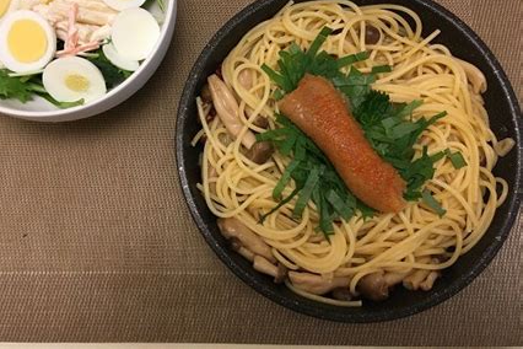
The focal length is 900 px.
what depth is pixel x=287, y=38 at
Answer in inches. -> The camera is 25.3 in from pixel x=287, y=38.
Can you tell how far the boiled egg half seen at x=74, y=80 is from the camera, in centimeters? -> Close to 62.9 cm.
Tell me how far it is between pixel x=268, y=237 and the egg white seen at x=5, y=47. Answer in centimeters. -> I'd say 22.9 cm.
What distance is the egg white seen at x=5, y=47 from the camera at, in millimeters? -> The camera is 637 mm from the egg white seen at x=5, y=47.
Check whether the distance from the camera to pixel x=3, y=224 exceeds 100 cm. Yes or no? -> No.
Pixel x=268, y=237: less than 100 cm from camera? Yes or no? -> Yes.
